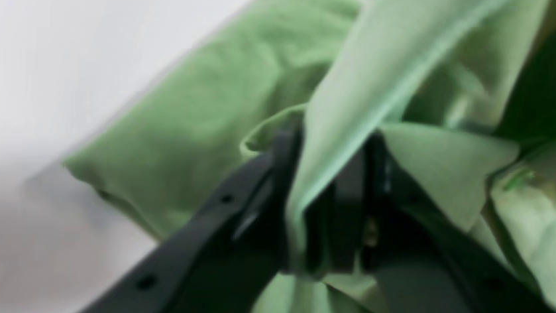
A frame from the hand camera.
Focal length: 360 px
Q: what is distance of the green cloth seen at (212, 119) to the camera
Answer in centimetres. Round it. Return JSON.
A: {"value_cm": 17}
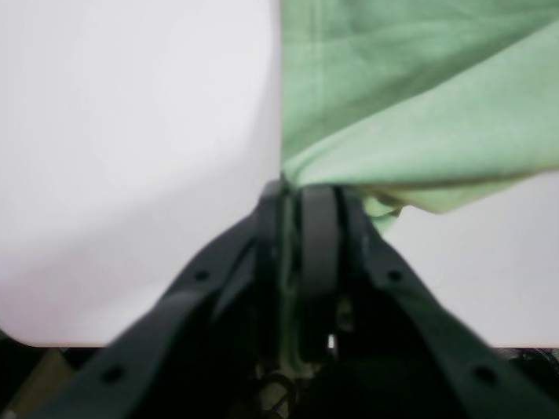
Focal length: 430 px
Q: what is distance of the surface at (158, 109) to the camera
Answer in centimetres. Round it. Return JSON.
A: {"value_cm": 25}
